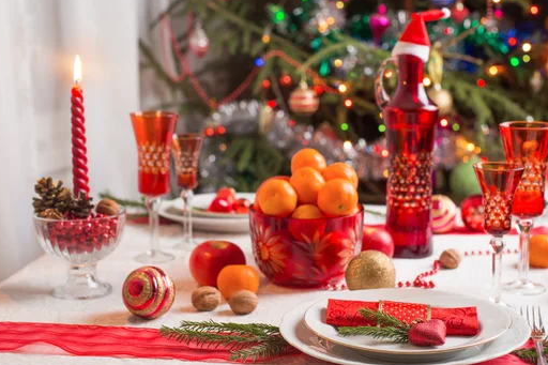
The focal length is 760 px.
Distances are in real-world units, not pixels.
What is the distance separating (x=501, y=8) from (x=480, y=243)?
6.76 ft

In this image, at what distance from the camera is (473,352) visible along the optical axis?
0.82 meters

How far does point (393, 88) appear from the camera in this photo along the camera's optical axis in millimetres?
2723

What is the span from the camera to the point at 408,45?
1.30 meters

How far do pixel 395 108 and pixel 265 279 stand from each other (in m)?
0.37

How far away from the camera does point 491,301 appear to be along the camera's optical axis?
3.27 ft

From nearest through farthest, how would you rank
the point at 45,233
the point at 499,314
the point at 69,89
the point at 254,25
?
1. the point at 499,314
2. the point at 45,233
3. the point at 69,89
4. the point at 254,25

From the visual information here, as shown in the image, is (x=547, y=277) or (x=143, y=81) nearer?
(x=547, y=277)

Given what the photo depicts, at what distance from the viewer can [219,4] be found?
284cm

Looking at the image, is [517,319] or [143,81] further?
[143,81]

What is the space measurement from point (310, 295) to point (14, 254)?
2.91ft

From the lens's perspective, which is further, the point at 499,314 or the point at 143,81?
the point at 143,81

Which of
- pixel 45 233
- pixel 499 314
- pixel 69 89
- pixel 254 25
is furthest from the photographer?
pixel 254 25

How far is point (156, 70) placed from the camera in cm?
286

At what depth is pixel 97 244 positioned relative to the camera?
110cm

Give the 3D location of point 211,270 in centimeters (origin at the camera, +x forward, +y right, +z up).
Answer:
(114, -9, -13)

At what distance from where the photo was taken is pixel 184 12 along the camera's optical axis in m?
2.76

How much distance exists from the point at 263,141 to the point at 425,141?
5.23 feet

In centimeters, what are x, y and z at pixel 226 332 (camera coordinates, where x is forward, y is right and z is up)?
(95, -6, -19)

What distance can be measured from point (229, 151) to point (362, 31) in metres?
0.67

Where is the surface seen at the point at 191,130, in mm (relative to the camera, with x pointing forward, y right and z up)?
(3238, -351, 222)

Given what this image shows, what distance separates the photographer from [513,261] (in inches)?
51.1

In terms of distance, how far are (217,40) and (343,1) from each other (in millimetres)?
493
